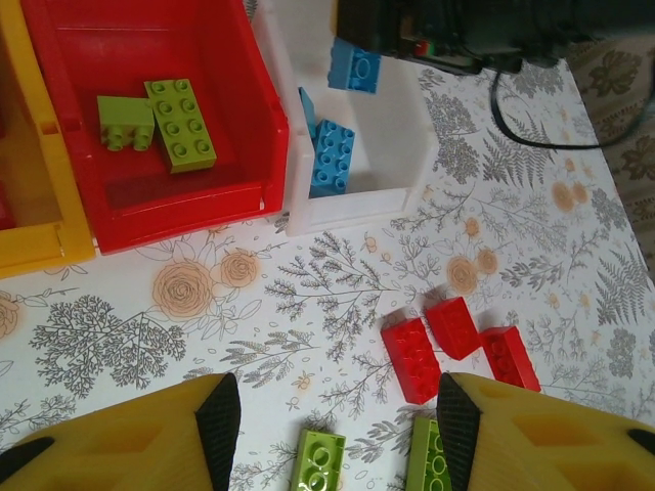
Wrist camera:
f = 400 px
Sweeping across the picture rightward, which of the red lego near (405, 340) or the green lego near (178, 117) gets touched first?
the green lego

To decrease the gap between the green lego near (178, 117) and the red lego near (405, 340) by moving only the green lego near (178, 117), do I sweep it right or left in the image?
right

